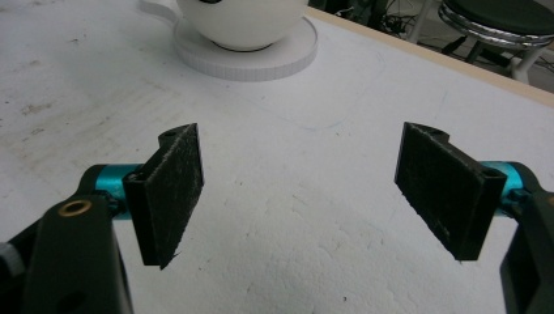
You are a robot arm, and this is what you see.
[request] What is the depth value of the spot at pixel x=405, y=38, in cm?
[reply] 171.1 centimetres
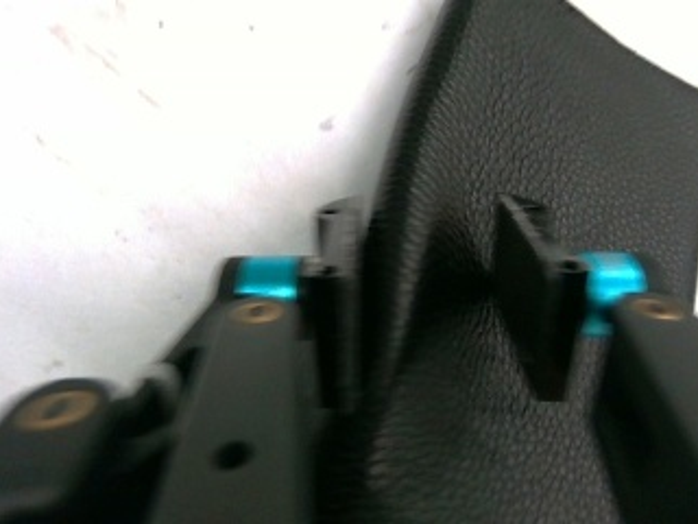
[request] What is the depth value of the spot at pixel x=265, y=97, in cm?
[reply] 12.3 centimetres
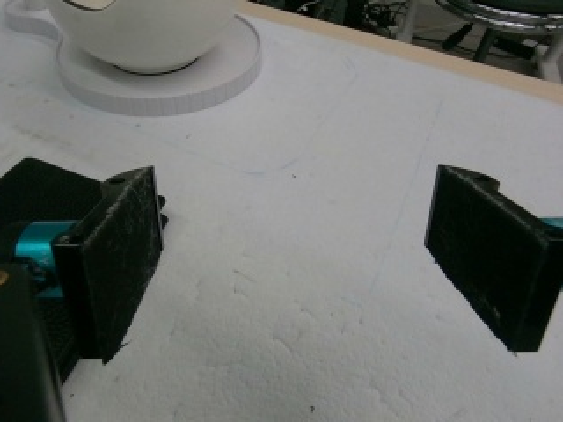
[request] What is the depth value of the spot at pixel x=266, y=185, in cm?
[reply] 23.3 centimetres
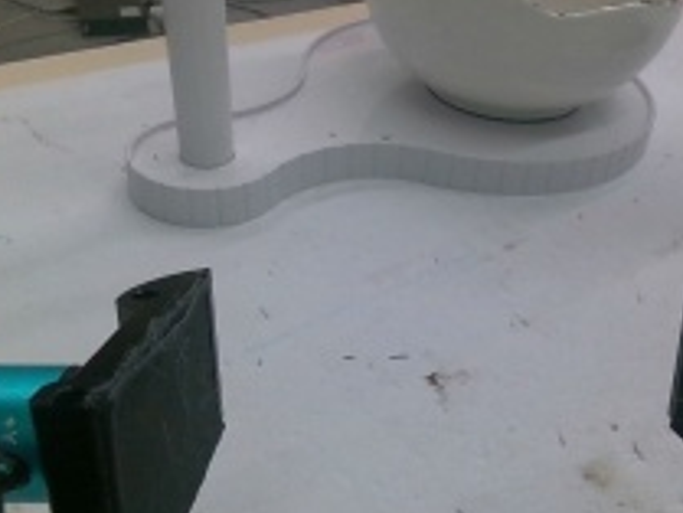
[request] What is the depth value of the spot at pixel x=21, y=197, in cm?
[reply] 27.1 centimetres
